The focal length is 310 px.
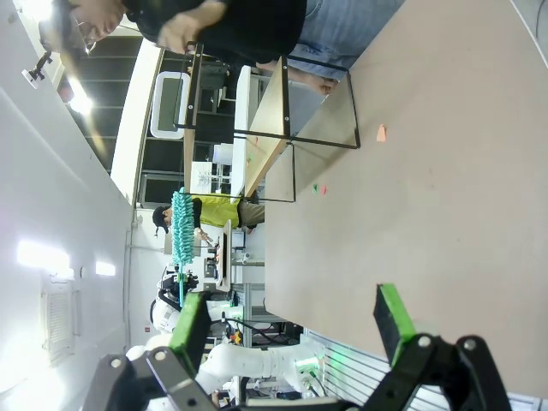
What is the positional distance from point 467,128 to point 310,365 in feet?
3.039

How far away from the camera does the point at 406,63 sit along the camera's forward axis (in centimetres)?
43.8

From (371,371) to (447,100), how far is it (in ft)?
2.213

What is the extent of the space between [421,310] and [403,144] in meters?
0.259

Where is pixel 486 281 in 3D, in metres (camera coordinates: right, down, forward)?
(0.243, 0.080, 0.288)

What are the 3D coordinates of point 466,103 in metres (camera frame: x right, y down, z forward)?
(0.244, -0.138, 0.322)

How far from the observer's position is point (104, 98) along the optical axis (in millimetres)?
4765

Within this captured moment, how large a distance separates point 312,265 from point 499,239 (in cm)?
55.9

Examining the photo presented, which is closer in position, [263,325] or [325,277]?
[325,277]

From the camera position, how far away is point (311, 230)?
0.823 m

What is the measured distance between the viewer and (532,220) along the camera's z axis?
234mm

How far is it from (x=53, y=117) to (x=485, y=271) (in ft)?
10.729

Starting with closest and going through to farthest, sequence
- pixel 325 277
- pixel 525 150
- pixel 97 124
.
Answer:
pixel 525 150
pixel 325 277
pixel 97 124

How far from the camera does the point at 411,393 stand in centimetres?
7.1

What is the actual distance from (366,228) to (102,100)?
5.745 m

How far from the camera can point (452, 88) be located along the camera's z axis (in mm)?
343

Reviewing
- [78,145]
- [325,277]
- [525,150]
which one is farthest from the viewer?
[78,145]

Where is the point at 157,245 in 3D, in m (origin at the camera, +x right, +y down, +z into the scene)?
(-2.009, 0.582, 5.008)

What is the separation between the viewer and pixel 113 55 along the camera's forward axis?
15.562 ft

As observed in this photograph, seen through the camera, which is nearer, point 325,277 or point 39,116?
point 325,277

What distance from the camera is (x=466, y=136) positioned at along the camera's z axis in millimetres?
327

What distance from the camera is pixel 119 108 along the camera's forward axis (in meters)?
4.863
